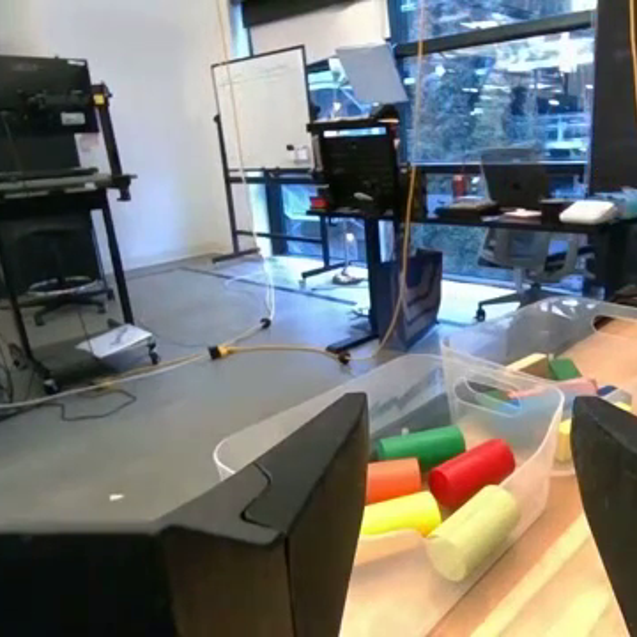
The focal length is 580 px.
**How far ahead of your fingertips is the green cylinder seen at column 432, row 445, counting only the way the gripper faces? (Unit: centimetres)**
26.0 cm

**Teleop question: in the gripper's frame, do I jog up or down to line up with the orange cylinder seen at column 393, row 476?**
down

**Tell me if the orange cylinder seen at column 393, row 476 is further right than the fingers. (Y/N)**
N

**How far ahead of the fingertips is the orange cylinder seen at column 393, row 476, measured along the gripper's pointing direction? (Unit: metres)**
0.225 m

